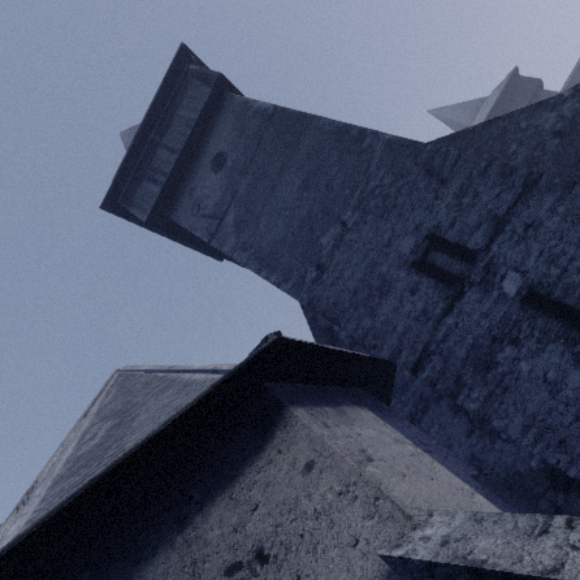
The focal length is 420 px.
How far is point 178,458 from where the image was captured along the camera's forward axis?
4345mm

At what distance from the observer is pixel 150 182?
1045cm

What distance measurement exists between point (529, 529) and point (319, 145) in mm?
7047

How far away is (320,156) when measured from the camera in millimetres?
8085

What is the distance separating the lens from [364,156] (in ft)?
24.6

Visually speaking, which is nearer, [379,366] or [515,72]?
[379,366]

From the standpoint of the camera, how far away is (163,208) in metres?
10.4

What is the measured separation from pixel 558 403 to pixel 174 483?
4.62 metres

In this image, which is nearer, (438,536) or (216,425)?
(438,536)

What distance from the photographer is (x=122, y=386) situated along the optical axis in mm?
7429

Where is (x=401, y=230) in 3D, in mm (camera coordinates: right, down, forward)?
(1817, -956, 6760)

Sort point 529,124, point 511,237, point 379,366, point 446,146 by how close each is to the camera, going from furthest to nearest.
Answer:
1. point 446,146
2. point 529,124
3. point 379,366
4. point 511,237

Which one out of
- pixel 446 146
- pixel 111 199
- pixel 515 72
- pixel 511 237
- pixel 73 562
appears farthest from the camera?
pixel 515 72

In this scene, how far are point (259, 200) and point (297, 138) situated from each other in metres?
1.44

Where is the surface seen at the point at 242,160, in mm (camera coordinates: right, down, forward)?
(-1020, -2809, 9317)

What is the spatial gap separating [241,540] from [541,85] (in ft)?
88.0

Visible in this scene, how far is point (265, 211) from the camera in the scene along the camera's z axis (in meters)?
8.57

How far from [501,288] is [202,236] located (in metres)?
6.34

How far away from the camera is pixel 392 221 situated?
271 inches

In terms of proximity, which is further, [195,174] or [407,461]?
[195,174]

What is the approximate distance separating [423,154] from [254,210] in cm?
354

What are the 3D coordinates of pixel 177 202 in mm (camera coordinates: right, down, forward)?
(-2695, -2099, 10308)

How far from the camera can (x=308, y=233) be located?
25.7 ft
